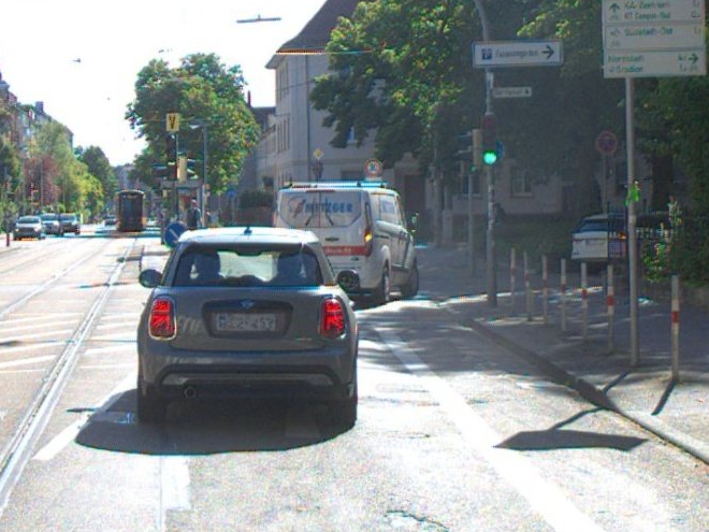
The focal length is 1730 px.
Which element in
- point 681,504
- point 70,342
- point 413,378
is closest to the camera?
point 681,504

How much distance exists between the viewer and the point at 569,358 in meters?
18.1

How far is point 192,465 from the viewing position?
10.4 meters

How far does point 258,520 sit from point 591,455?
11.5 feet

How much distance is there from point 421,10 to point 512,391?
34.2 meters

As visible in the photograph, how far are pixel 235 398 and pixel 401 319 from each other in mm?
10736

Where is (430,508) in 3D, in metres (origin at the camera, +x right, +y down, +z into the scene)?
(0.40, 1.23, 9.28)

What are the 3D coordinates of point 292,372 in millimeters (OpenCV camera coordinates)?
(-449, 731, 12538)

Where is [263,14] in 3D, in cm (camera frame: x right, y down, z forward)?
(-334, -882, 6344)

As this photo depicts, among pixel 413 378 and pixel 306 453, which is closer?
pixel 306 453

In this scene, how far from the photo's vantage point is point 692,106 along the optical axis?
80.2 ft

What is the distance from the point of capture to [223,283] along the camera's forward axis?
12648 millimetres

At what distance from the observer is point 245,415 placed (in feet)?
42.9

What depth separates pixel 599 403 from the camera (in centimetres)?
1473

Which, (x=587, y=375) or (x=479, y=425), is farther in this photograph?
(x=587, y=375)

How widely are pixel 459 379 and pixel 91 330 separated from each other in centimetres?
667

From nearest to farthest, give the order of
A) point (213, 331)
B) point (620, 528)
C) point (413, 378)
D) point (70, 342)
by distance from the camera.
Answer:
1. point (620, 528)
2. point (213, 331)
3. point (413, 378)
4. point (70, 342)

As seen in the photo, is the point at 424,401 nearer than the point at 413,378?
Yes

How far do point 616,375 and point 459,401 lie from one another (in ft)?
6.82

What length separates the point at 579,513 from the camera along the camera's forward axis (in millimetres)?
9212

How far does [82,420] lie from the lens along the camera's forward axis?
41.0 feet

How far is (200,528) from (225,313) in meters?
4.30

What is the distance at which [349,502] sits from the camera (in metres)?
9.30
